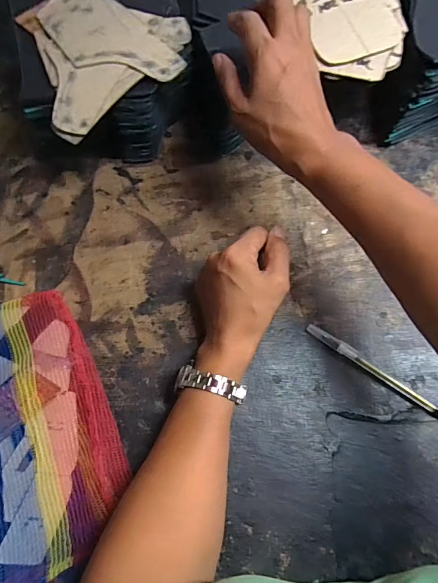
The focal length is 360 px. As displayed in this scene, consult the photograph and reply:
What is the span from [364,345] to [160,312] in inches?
8.01

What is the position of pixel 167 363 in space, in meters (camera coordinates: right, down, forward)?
(-0.050, 0.071, 0.343)

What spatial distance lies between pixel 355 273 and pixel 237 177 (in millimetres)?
168

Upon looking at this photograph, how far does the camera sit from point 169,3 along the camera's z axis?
1.315 feet

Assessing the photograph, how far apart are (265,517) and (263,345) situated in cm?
15.1

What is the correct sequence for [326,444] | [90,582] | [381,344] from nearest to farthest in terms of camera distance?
1. [90,582]
2. [326,444]
3. [381,344]

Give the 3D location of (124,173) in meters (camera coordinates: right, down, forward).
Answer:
(-0.108, -0.132, 0.422)

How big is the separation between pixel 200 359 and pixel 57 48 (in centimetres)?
32.2

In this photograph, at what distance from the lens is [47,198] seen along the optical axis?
0.405 metres

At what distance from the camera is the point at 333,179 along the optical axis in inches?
10.86

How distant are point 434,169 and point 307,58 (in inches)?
8.97

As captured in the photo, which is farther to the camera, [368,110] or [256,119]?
[368,110]

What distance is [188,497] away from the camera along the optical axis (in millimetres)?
249

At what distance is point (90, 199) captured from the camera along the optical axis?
0.407 metres

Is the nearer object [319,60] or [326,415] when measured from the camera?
[326,415]

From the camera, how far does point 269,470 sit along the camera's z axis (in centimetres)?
31.0

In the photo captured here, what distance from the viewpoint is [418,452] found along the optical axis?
32.1cm

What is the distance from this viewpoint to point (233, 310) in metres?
0.300

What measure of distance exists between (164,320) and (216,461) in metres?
0.144

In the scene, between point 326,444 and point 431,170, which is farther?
point 431,170

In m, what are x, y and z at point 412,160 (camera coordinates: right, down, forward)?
(0.218, -0.147, 0.442)

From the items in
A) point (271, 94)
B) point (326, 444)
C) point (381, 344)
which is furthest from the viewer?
point (381, 344)

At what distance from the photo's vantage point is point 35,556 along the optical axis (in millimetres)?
270
